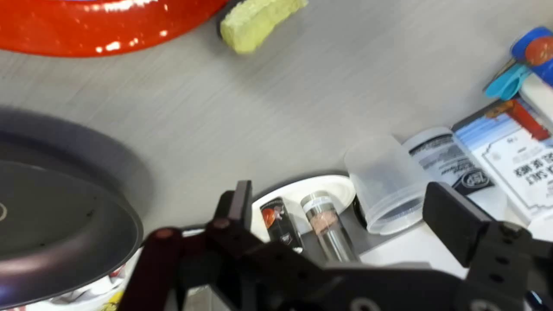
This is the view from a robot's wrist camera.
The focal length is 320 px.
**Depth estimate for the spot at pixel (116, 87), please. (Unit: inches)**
10.2 in or so.

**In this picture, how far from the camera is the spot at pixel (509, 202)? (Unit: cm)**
40.8 cm, roughly.

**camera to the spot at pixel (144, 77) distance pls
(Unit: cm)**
The camera is 25.9 cm from the spot at pixel (144, 77).

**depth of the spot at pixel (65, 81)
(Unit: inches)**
Its depth is about 9.5 in.

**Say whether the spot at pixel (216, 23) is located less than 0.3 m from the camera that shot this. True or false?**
True.

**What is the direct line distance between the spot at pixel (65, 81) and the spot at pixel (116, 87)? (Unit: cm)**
It's about 3.5 cm.

